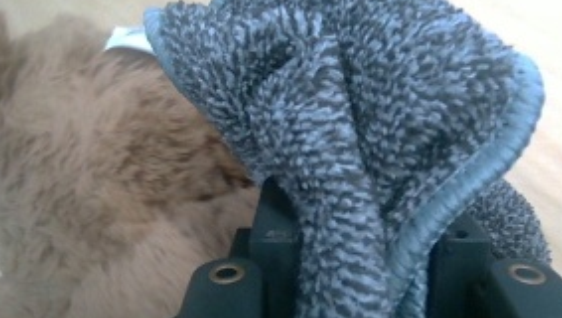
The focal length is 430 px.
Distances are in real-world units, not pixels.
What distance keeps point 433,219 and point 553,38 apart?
13.50 inches

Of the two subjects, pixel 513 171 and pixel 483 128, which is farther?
pixel 513 171

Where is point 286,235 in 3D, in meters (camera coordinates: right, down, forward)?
(0.001, 0.014, 0.078)

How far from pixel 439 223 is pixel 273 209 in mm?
32

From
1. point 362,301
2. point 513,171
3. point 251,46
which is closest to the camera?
point 362,301

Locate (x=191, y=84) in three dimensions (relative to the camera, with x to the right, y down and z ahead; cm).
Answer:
(-1.9, -1.6, 9.4)

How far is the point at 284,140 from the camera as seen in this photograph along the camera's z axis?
83 millimetres

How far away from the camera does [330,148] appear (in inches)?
3.15

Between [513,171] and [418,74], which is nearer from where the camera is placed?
[418,74]

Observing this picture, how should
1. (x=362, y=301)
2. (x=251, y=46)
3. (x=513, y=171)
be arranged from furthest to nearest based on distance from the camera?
(x=513, y=171) → (x=251, y=46) → (x=362, y=301)

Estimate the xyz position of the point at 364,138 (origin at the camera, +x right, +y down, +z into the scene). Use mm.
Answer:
(17, -4, 84)

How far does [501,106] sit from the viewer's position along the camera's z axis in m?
0.075

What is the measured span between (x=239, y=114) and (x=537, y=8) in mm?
369

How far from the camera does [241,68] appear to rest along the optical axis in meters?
0.093

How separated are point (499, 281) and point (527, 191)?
0.235 metres

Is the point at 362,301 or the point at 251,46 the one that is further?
the point at 251,46

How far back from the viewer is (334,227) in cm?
7.5

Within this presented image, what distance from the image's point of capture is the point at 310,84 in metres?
0.086

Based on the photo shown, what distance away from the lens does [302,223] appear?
0.263 ft

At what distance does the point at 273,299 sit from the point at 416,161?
0.037 metres

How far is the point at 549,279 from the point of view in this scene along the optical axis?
0.067 meters

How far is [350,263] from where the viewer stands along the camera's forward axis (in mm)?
71
